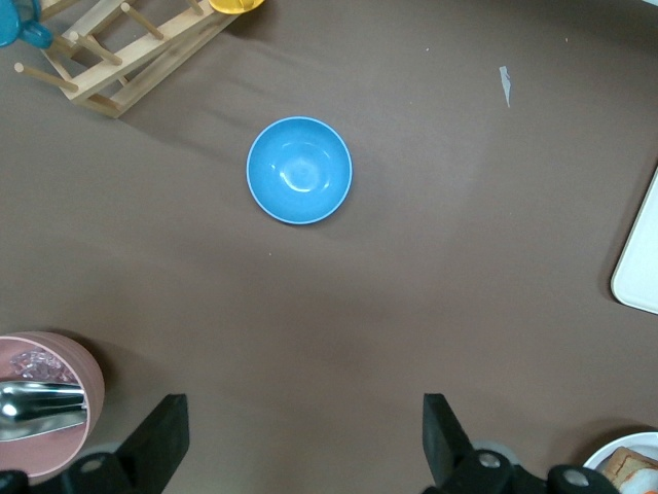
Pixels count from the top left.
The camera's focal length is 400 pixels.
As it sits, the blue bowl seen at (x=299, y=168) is 5 centimetres tall.
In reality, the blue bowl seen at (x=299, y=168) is 13 centimetres wide.
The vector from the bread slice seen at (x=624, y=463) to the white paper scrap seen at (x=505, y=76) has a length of 57 centimetres.
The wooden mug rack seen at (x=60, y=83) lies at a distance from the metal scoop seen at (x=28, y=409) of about 44 centimetres.
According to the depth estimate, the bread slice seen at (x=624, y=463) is 57 centimetres from the camera.
